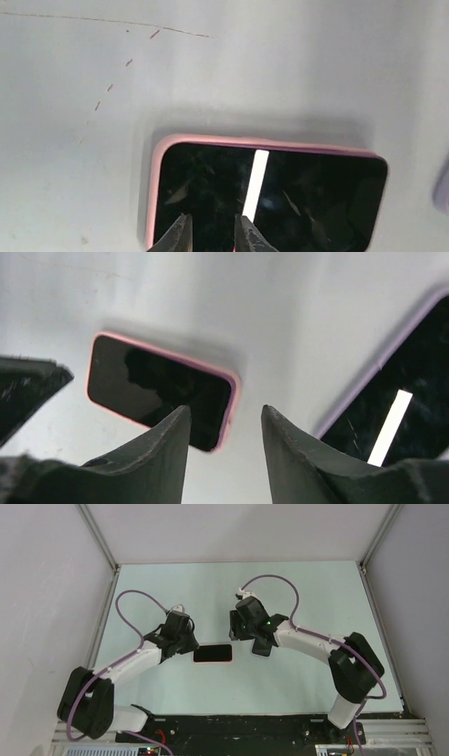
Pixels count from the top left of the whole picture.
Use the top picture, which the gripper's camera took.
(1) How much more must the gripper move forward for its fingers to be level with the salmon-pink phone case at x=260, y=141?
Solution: 2.5in
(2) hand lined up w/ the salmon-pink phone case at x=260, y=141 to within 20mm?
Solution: no
